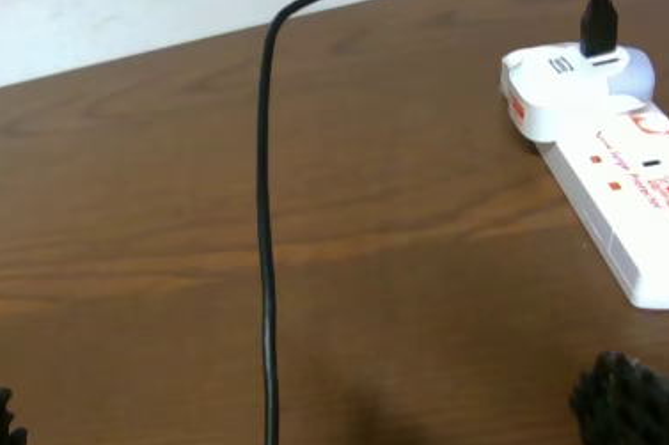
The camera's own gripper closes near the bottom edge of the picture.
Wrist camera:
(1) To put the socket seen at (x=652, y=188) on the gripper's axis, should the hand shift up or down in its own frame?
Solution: The gripper should go down.
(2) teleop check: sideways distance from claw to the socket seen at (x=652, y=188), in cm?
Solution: Something like 17.9 centimeters to the right.
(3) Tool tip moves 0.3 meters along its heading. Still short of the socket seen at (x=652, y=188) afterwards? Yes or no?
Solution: no
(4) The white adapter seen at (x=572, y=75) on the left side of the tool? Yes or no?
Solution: no
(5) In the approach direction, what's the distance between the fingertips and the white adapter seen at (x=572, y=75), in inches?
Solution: 9.2 inches from the fingertips.
